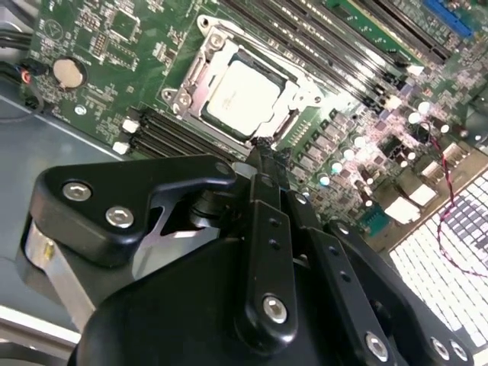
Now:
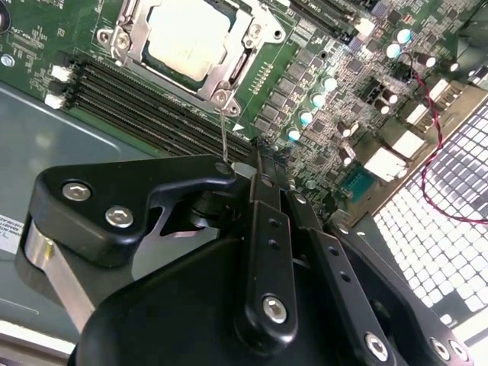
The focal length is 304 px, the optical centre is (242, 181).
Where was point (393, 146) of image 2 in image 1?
[409, 195]
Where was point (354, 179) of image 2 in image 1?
[372, 217]
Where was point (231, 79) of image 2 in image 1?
[275, 134]
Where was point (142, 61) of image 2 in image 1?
[199, 116]
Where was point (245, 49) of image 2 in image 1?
[290, 110]
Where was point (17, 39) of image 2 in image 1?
[91, 93]
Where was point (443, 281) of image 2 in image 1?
[452, 317]
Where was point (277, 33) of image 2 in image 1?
[317, 98]
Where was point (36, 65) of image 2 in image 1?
[104, 114]
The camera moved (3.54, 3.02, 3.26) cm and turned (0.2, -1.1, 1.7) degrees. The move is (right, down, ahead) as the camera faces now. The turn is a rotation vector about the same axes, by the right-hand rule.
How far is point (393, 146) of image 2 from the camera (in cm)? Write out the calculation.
Match in image 1: (409, 195)
Lens distortion: small
With the camera's turn undone = (409, 195) rotated by (-0.2, 1.1, -1.7) degrees = (417, 191)
Parallax in y = 191 − 146 = 45 px
Pixels from centre = 191 − 181 = 10 px
Depth = (focal length × move down − pixels from centre × move ahead) ÷ parallax = (304 × 3.02 − 10 × 3.26) ÷ 45 = (918.08 − 32.6) ÷ 45 = 885.48 ÷ 45 = 19.7 cm
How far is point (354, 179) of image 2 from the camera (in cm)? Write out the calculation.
Match in image 1: (372, 217)
Lens distortion: small
With the camera's turn undone = (372, 217) rotated by (-0.2, 1.1, -1.7) degrees = (380, 214)
Parallax in y = 214 − 179 = 35 px
Pixels from centre = 214 − 181 = 33 px
Depth = (focal length × move down − pixels from centre × move ahead) ÷ parallax = (304 × 3.02 − 33 × 3.26) ÷ 35 = (918.08 − 107.58) ÷ 35 = 810.5 ÷ 35 = 23.2 cm
